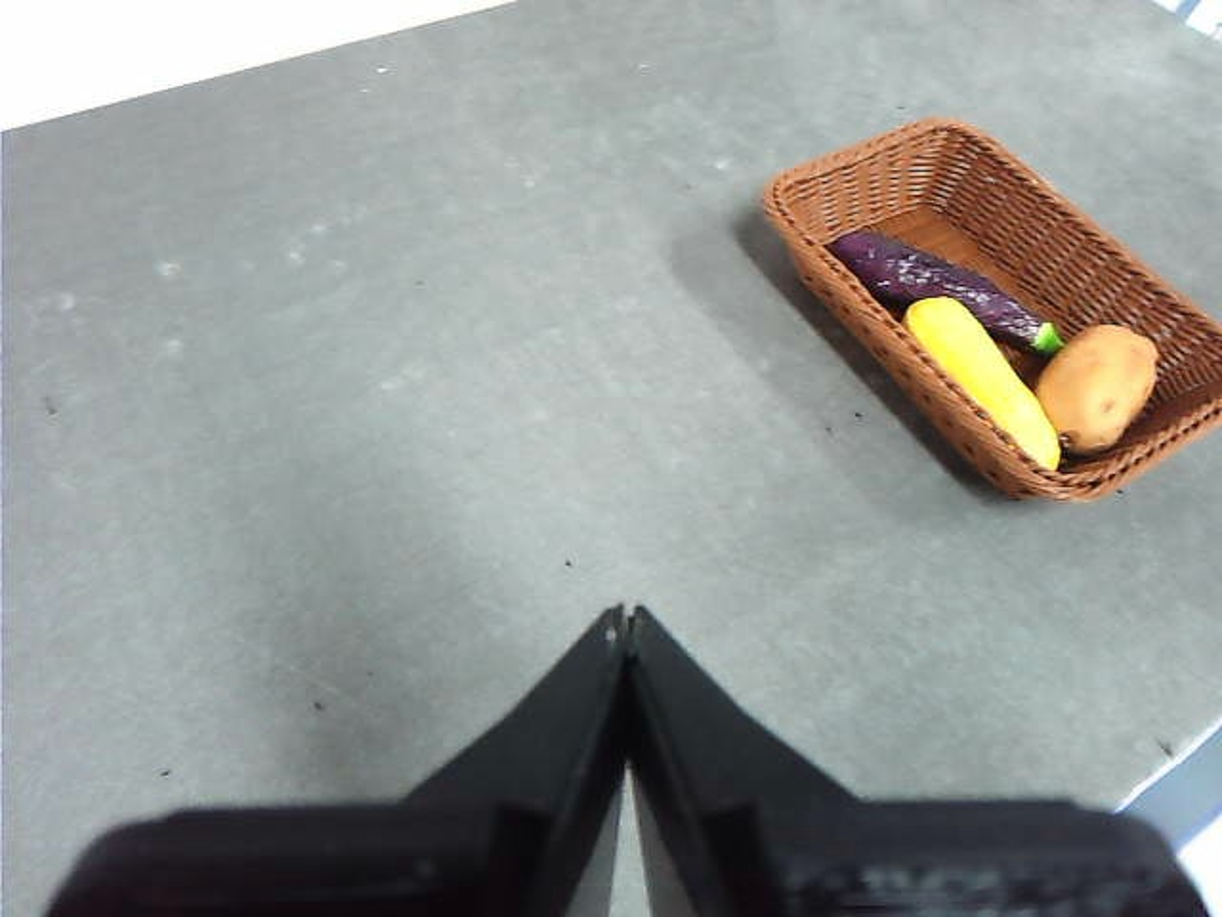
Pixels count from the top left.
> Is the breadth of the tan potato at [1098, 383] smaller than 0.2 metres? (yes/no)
yes
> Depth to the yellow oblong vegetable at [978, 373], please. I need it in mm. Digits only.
509
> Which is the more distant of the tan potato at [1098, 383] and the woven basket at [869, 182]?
woven basket
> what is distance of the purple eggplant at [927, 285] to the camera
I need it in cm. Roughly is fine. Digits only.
57
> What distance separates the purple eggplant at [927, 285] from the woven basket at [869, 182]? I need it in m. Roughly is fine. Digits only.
0.10
